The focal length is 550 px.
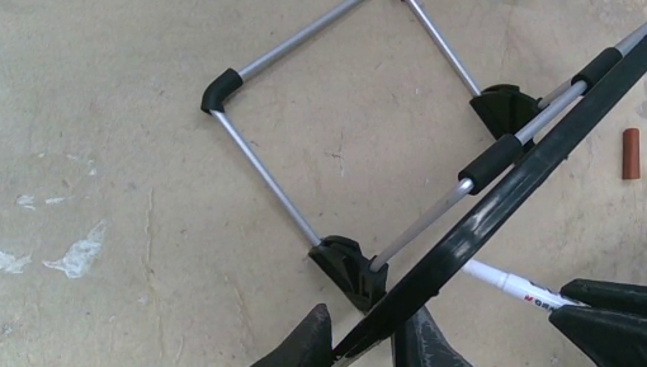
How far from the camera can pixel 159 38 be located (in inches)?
11.60

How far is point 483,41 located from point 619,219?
0.172 metres

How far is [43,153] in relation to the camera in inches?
10.52

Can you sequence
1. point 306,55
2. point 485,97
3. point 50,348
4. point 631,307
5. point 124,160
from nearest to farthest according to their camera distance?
1. point 631,307
2. point 50,348
3. point 124,160
4. point 306,55
5. point 485,97

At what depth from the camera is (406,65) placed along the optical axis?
0.345 m

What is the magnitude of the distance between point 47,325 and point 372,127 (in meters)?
0.193

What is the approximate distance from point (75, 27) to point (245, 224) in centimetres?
12.2

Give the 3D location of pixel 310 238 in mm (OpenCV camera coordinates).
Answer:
(-6, 30, 300)

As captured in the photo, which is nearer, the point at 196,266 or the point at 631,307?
the point at 631,307

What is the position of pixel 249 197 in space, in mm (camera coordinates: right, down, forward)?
(-38, 8, 296)

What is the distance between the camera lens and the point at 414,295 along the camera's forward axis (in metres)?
0.115

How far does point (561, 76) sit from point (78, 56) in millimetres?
314

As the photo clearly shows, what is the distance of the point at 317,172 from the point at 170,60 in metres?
0.094

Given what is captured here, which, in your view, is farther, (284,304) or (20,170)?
(284,304)

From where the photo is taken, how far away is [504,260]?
13.64 inches

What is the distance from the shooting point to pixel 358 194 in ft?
1.040

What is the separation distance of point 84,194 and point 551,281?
0.288 metres

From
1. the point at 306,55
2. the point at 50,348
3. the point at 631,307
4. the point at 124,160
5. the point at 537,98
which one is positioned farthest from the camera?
the point at 537,98

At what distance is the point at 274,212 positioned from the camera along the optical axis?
299mm

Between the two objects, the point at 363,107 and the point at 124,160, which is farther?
the point at 363,107

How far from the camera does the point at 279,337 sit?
0.288 metres

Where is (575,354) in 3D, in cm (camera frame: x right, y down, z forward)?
(17.7, 12.0, 35.5)

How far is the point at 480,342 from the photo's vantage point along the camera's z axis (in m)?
0.330
